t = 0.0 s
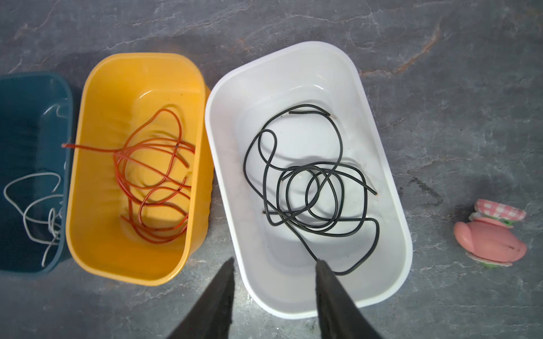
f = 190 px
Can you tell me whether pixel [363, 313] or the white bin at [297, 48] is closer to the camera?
white bin at [297, 48]
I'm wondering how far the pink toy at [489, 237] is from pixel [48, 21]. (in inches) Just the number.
27.7
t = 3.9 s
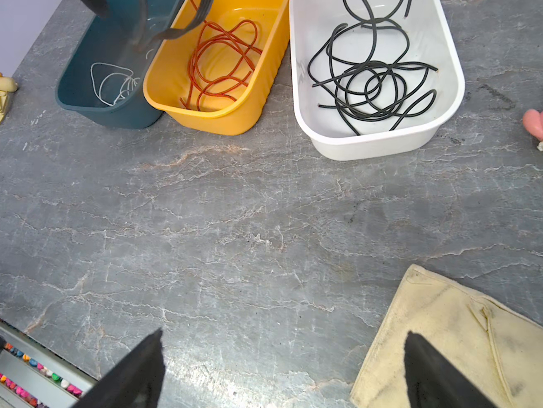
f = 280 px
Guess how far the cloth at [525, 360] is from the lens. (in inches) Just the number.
8.7
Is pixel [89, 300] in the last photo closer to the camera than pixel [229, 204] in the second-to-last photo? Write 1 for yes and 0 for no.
0
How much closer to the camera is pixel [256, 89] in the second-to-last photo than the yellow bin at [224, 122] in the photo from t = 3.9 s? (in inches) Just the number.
4.0
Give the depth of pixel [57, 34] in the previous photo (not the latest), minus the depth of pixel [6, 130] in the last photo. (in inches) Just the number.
-8.5
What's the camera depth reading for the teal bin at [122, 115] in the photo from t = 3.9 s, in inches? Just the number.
15.5
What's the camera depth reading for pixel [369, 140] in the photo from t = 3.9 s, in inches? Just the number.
10.2
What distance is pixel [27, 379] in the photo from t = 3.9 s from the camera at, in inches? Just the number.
14.5
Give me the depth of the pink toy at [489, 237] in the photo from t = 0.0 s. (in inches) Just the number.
7.4
